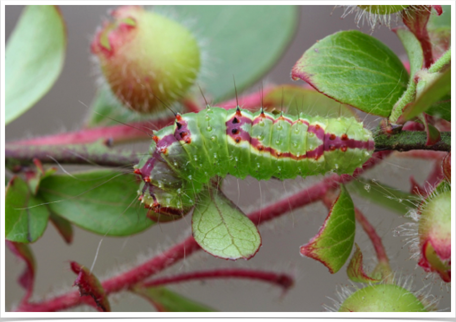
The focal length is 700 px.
Tell me how far into the scene the red plant stem seen at (193, 246) sits, measured from the camera. Around 67 mm.
How wide is the caterpillar body segment, so I know how far to open the claw? roughly 6 mm
Tell me which of the caterpillar body segment and the green leaf seen at (239, 42) is more distant from the lens. The green leaf is further.
Depth of the unripe fruit seen at (147, 58) from the viewer? Depth: 70 mm.
Let's figure out how wide the unripe fruit seen at (147, 58) is. 10 mm
Find the true width of the green leaf seen at (239, 42). Around 12 mm across.
